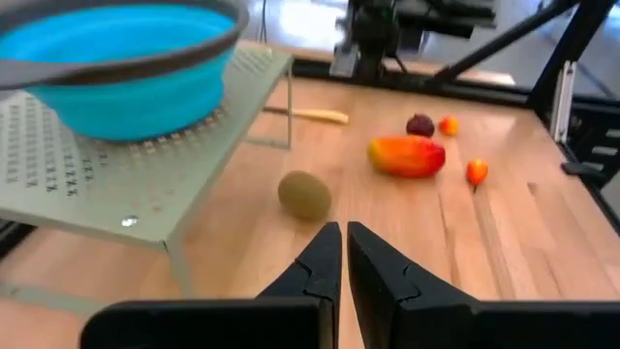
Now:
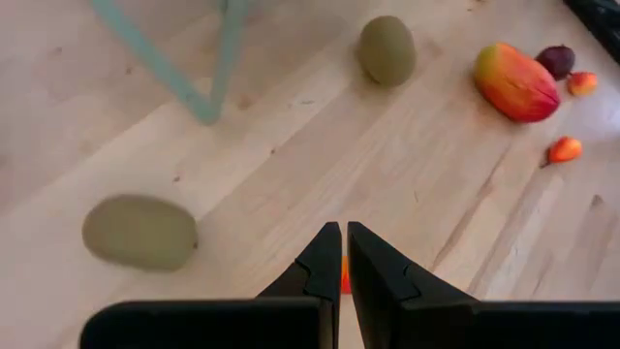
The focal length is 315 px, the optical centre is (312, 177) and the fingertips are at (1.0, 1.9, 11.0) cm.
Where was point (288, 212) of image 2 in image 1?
out of view
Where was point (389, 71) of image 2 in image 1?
[314, 205]
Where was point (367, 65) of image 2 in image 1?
[296, 212]
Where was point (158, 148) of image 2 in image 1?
out of view
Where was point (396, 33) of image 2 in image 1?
[301, 180]
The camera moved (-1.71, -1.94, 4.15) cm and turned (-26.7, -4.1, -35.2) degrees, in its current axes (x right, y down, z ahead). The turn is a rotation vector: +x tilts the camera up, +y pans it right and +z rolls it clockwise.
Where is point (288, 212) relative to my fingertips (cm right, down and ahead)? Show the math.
In image 1: out of view, so can't triangulate
Depth ≈ 27.6 cm
Right of the camera = (x - centre x) * depth / focal length = (288 - 312) * 27.6 / 315 = -2.1 cm
Down from the camera = (y - centre y) * depth / focal length = (212 - 177) * 27.6 / 315 = 3.1 cm
From the fingertips = (right, down, depth) - fingertips = (-2.1, 3.1, 27.6) - (1.0, 1.9, 11.0) = (-3.1, 1.2, 16.6) cm
Between the fingers? no
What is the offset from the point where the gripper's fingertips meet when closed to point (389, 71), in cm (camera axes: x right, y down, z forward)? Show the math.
In image 1: (314, 205)
Lens distortion: small
Corrected for the turn = (314, 205) rotated by (26.7, 4.1, 35.2) degrees = (365, 65)
Parallax in x = 365 - 389 = -24 px
Pixels from centre = 365 - 312 = 53 px
Depth = (focal length * move right - pixels from centre * move ahead) / parallax = (315 * (-1.71) - 53 * 4.15) / (-24) = (-538.65 - 219.95) / (-24) = -758.6 / (-24) = 31.6 cm
Right of the camera = (x - centre x) * depth / focal length = (389 - 312) * 31.6 / 315 = 7.7 cm
Down from the camera = (y - centre y) * depth / focal length = (71 - 177) * 31.6 / 315 = -10.6 cm
From the fingertips = (right, down, depth) - fingertips = (7.7, -10.6, 31.6) - (1.0, 1.9, 11.0) = (6.7, -12.5, 20.6) cm
Between the fingers? no
